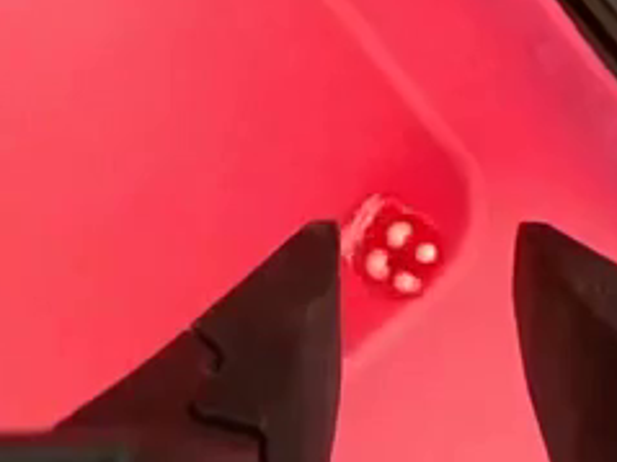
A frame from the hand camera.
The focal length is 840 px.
Grasp planning: width of the small red die, in centimetres? Digits only. 1.8
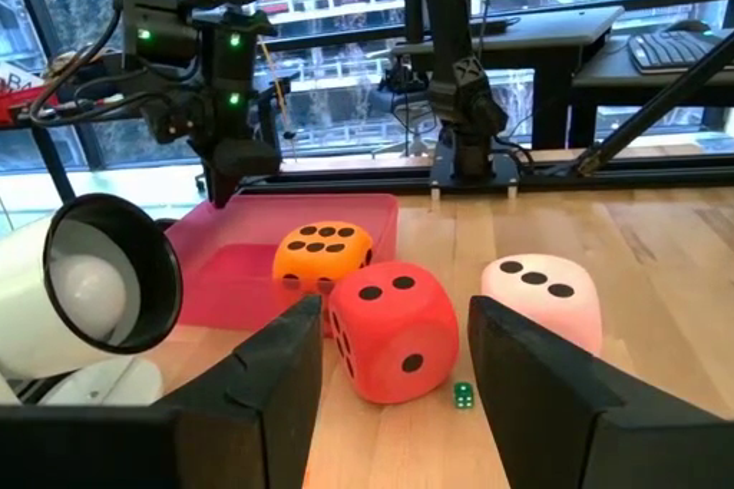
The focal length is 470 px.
Grasp planning: width of the orange die near x=326, y=250, in centimetres? Digits only. 9.7
